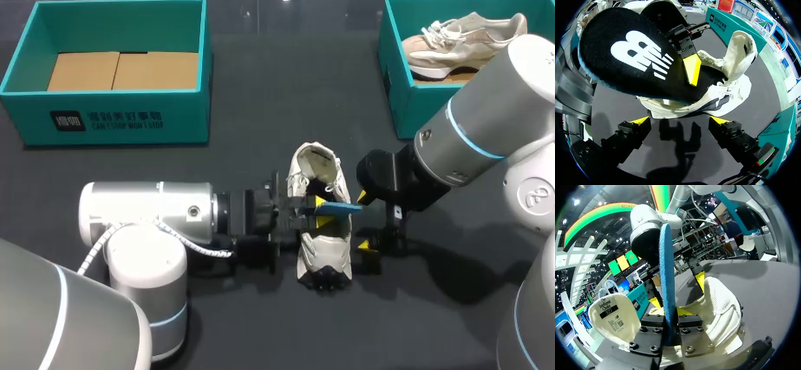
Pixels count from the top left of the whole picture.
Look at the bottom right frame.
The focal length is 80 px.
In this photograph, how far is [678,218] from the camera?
26.4 centimetres

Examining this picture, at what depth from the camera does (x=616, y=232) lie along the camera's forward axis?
4.070 metres

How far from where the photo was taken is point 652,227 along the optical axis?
0.110m

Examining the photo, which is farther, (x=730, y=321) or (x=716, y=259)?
(x=716, y=259)

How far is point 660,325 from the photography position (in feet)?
0.221

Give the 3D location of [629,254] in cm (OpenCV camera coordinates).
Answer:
(-404.4, -203.5, 620.0)

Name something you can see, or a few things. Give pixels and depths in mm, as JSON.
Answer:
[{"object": "insole", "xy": [665, 273], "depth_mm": 78}]

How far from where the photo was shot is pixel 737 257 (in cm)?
208.4

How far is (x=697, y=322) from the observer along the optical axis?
0.240ft

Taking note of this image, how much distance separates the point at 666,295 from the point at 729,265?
1.317 ft

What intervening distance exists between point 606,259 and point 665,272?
8301 millimetres

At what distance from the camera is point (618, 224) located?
3.476 meters

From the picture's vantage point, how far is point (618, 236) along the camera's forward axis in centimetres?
450.6

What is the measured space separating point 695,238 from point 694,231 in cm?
22.5

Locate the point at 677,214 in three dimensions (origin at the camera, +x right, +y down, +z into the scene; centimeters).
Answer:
(1.7, -45.6, 46.5)

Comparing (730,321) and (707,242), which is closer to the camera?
(730,321)

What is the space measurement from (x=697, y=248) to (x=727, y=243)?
5.478 feet

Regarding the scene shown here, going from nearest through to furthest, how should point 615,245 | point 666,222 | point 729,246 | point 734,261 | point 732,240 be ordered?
1. point 666,222
2. point 734,261
3. point 729,246
4. point 732,240
5. point 615,245
